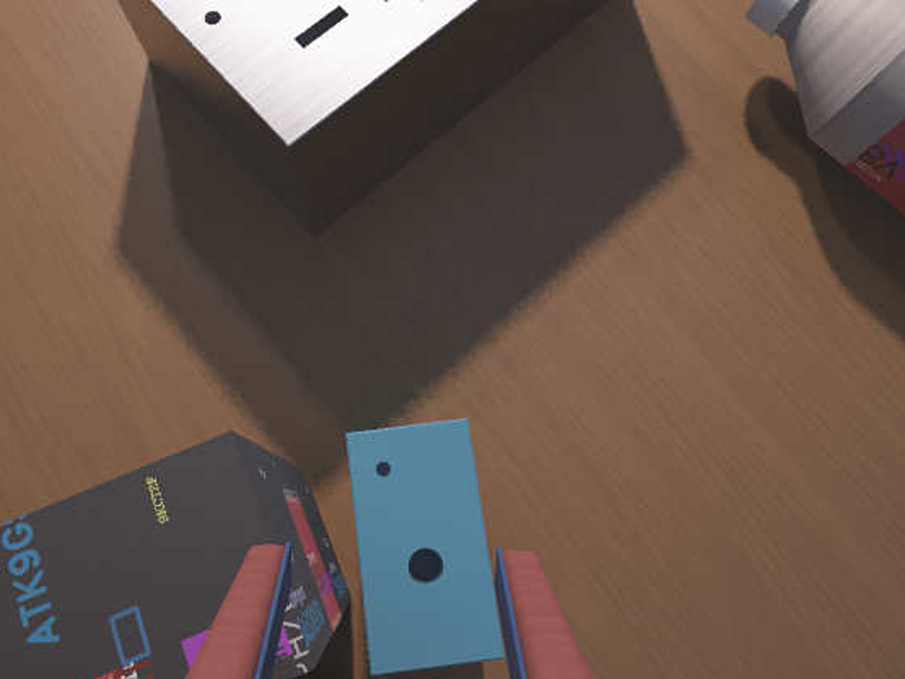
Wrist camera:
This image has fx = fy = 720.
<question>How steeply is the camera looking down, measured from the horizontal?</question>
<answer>76°</answer>
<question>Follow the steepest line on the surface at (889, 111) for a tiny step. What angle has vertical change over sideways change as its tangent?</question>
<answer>61°</answer>
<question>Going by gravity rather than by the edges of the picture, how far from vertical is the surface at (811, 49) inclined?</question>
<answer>13°</answer>
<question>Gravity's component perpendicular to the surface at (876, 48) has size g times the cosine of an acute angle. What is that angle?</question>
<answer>49°</answer>
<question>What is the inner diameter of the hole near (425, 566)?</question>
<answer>1 cm</answer>
